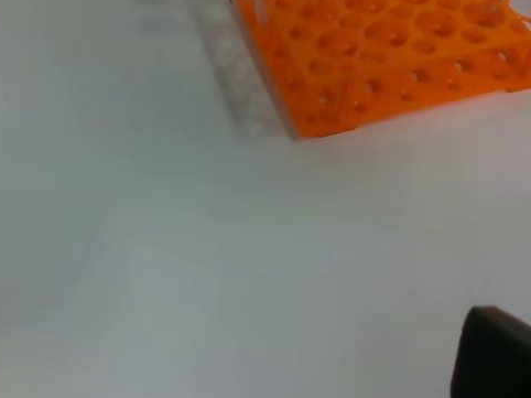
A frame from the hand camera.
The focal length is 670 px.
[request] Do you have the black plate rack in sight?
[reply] no
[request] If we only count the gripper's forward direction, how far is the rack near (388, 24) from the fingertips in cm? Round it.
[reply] 33 cm
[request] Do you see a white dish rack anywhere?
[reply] no
